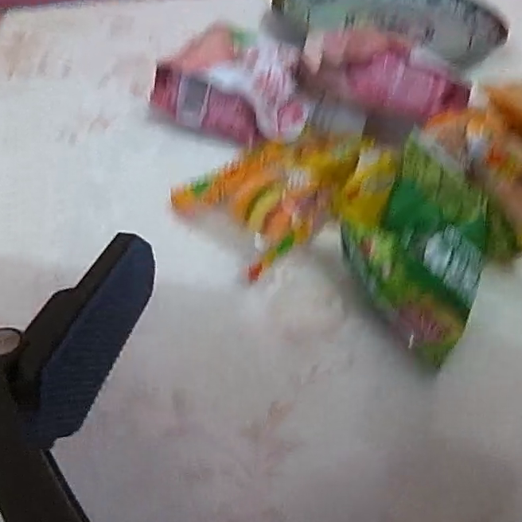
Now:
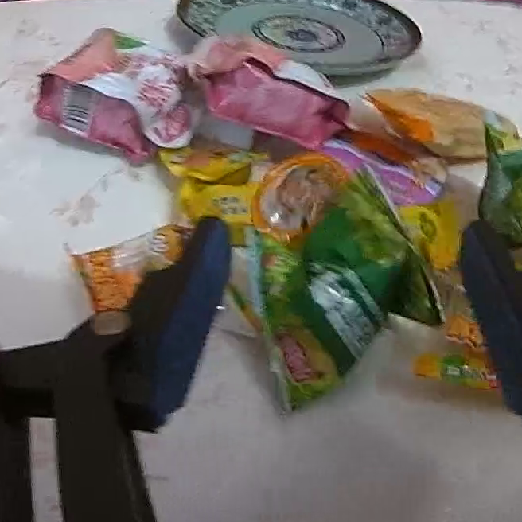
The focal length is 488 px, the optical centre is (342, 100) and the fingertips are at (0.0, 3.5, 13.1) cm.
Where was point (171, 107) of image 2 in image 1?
[285, 97]
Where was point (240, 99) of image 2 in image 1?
[378, 84]
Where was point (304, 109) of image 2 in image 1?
[433, 94]
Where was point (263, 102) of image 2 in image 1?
[399, 87]
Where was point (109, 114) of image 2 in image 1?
[222, 106]
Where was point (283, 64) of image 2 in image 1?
[413, 51]
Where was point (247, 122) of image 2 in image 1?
[382, 107]
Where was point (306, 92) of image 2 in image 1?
[435, 78]
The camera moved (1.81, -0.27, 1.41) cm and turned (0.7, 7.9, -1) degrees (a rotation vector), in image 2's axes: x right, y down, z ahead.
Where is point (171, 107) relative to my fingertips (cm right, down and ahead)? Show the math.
Match in image 1: (285, 97)
Lens distortion: too large to triangulate
Estimated depth ≈ 20.5 cm
Right of the camera ≈ -7.5 cm
Down from the camera ≈ 0.3 cm
From the fingertips = (right, down, depth) − fingertips = (-7.5, 0.3, 20.5) − (0.0, 3.5, 13.1) = (-7.5, -3.2, 7.4) cm
Between the fingers? no
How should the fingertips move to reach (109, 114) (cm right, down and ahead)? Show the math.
Match in image 1: (222, 106)
Lens distortion: too large to triangulate
Estimated depth ≈ 18.5 cm
Right of the camera ≈ -9.6 cm
Down from the camera ≈ 0.6 cm
From the fingertips = (right, down, depth) − fingertips = (-9.6, 0.6, 18.5) − (0.0, 3.5, 13.1) = (-9.6, -2.9, 5.4) cm
Between the fingers? no
